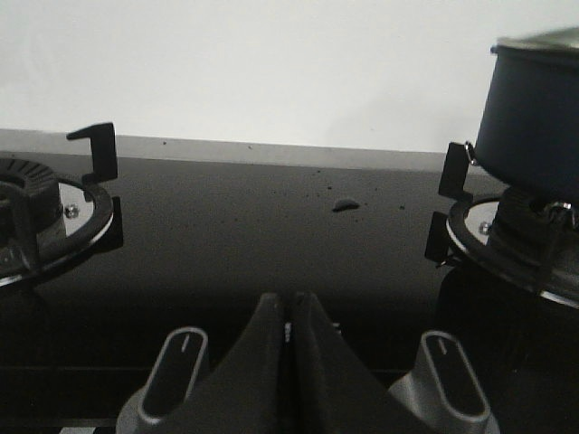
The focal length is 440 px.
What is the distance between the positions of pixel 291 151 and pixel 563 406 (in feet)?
1.259

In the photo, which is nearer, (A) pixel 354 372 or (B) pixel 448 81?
(A) pixel 354 372

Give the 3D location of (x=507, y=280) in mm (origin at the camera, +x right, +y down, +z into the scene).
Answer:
(143, 54, 296)

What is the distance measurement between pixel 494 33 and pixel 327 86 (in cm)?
20.3

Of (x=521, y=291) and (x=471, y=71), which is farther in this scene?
(x=471, y=71)

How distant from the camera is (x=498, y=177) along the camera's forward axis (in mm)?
299

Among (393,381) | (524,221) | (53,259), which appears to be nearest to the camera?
(393,381)

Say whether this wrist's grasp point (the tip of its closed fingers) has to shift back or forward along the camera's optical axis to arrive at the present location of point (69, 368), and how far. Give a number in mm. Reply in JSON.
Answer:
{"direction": "forward", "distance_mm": 91}

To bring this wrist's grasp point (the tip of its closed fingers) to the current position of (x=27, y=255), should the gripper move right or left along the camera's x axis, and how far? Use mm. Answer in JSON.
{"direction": "left", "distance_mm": 147}

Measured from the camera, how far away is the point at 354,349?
8.96 inches

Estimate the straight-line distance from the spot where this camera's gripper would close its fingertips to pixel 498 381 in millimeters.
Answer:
153

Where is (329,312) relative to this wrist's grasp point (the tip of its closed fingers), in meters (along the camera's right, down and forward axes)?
(0.023, 0.032, 0.139)

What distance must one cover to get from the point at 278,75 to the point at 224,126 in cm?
8.9

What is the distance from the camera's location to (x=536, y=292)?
11.16 inches

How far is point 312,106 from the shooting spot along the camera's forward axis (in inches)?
21.54

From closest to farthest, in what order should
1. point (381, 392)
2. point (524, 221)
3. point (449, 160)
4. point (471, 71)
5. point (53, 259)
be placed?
point (381, 392) → point (53, 259) → point (524, 221) → point (449, 160) → point (471, 71)

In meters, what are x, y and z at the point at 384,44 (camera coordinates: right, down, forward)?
(0.110, -0.181, 0.525)

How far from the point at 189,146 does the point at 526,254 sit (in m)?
0.369

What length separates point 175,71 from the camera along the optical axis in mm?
517

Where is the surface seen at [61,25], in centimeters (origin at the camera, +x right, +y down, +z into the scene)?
(-24.7, -18.7, 48.5)

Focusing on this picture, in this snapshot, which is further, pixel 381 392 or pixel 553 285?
pixel 553 285

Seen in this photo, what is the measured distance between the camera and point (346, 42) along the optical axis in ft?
1.709

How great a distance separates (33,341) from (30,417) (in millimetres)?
48

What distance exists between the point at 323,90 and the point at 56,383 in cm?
42.7

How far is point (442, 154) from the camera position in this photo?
56.7 centimetres

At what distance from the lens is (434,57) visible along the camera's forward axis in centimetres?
53.5

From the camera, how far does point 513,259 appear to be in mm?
303
